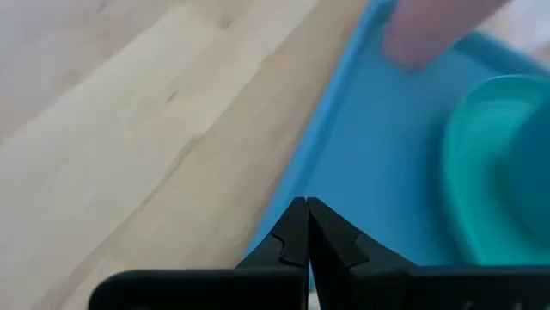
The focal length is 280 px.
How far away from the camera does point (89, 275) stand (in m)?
0.143

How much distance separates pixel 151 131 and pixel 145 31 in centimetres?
9.2

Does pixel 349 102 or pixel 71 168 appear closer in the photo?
pixel 71 168

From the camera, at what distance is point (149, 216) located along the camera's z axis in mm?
162

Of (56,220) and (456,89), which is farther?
(456,89)

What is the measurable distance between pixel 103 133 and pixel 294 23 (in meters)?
0.193

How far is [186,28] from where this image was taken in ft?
0.756

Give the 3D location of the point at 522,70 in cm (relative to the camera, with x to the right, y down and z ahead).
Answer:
(25.8, -9.2, 28.9)

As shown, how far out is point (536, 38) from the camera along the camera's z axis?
37.1 centimetres

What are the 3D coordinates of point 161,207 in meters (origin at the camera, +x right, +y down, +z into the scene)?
(-0.070, 0.030, 0.166)

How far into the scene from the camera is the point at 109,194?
16.2cm

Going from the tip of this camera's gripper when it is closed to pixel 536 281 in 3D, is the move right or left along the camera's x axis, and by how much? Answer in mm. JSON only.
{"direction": "right", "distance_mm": 23}

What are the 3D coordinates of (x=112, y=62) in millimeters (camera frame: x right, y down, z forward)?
(-120, -69, 200)

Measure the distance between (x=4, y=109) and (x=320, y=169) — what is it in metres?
0.203

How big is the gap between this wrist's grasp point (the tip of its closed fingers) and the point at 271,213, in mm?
69

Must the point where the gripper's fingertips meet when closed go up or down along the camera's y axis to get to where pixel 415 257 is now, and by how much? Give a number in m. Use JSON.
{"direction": "down", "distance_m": 0.050}

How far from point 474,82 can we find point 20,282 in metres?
0.398

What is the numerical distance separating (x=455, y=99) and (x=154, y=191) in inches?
11.18

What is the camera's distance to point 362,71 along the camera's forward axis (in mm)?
257

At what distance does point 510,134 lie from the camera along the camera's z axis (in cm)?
25.2

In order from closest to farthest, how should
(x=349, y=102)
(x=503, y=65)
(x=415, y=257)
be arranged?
(x=415, y=257)
(x=349, y=102)
(x=503, y=65)

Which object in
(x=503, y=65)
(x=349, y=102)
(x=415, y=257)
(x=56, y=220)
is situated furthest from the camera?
(x=503, y=65)

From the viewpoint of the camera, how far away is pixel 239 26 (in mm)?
246

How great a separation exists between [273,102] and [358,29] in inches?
4.12

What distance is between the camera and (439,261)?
19.6cm

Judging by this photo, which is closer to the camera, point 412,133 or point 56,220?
point 56,220

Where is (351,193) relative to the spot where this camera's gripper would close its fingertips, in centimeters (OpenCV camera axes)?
(4.4, 0.6, 9.3)
